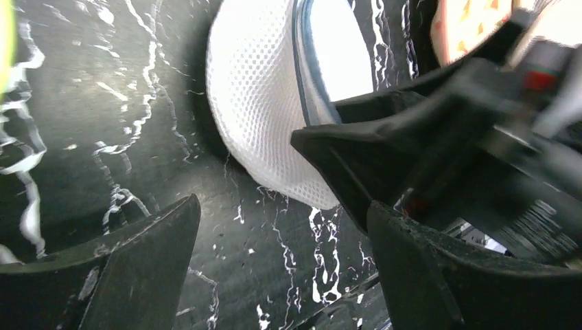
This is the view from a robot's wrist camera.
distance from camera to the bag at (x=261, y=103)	191 millimeters.
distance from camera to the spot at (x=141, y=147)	196 millimeters.
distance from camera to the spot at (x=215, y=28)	177 millimeters.
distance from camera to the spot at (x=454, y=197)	120 millimeters.
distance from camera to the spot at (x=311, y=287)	298 millimeters.
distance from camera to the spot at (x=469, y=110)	93 millimeters.
